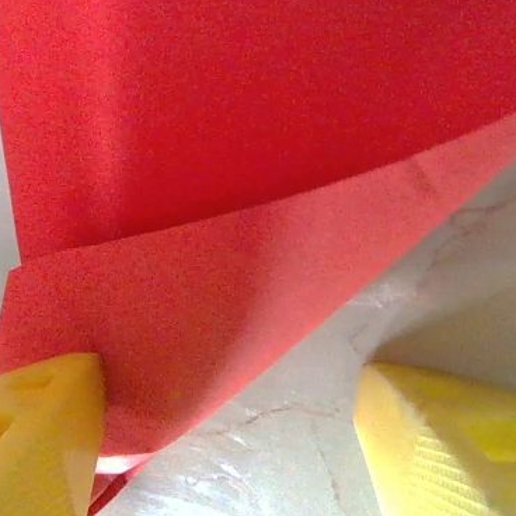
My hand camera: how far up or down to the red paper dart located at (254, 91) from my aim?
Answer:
5.0 centimetres up
